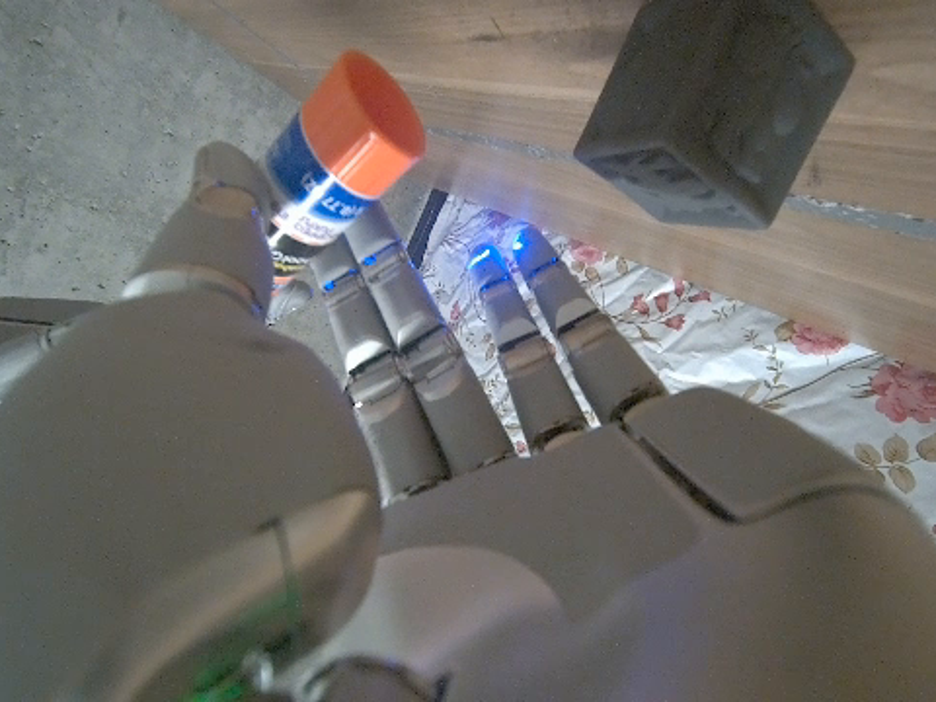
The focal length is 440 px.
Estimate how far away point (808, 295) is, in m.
0.355
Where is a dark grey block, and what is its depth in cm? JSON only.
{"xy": [712, 98], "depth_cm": 12.8}
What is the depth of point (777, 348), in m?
0.451
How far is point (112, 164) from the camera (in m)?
0.603
